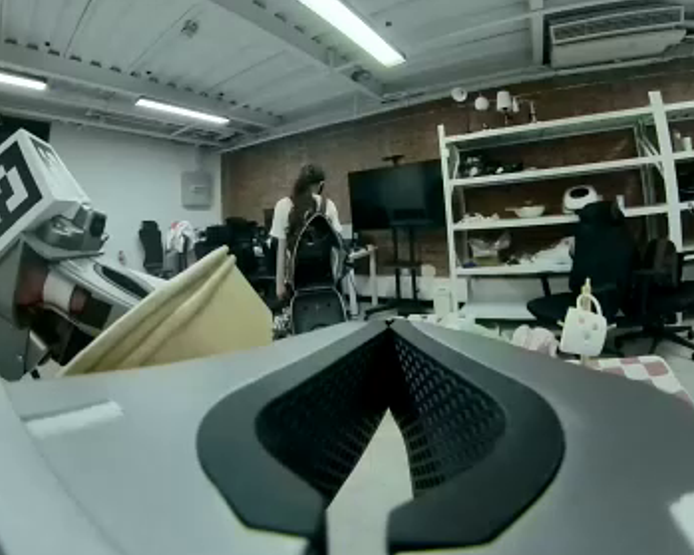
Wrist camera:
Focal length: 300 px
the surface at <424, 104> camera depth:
3.05 m
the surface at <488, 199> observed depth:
2.85 m
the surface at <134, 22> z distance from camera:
1.70 m
